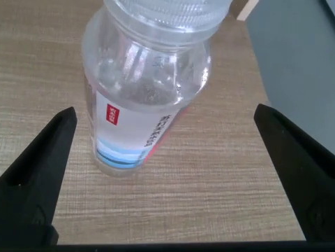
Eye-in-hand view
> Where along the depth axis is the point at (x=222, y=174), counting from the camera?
~263 millimeters
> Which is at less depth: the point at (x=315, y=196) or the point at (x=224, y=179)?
The point at (x=315, y=196)
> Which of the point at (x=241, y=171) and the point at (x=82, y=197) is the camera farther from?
The point at (x=241, y=171)
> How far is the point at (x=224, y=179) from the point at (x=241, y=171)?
~24 millimeters
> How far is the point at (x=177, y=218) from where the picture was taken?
~230 millimeters
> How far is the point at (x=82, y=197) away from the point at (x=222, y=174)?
~153 millimeters
